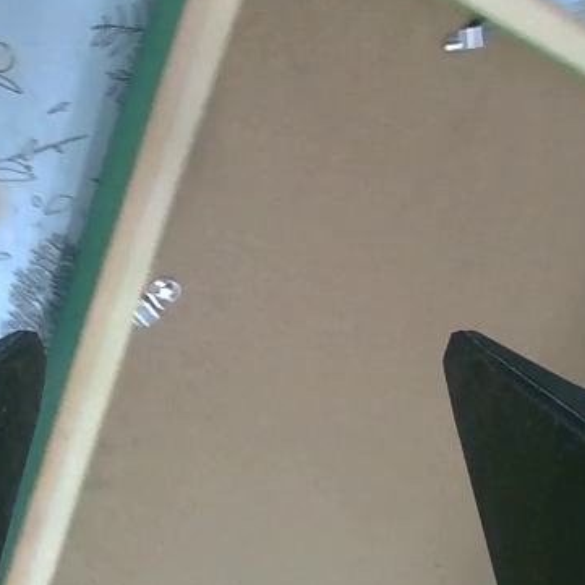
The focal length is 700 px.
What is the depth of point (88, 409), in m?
0.210
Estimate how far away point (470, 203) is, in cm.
27.9
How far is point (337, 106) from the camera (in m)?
0.230
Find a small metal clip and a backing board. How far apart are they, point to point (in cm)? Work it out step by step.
Small metal clip: at (161, 295), depth ≈ 21.9 cm
Backing board: at (433, 193), depth ≈ 26.6 cm
Difference across the image ≈ 10.4 cm
Depth difference = 26.6 − 21.9 = 4.7 cm
Straight-line distance = √(difference across the image² + depth difference²) = √(10.4² + 4.7²) = 11.4 cm
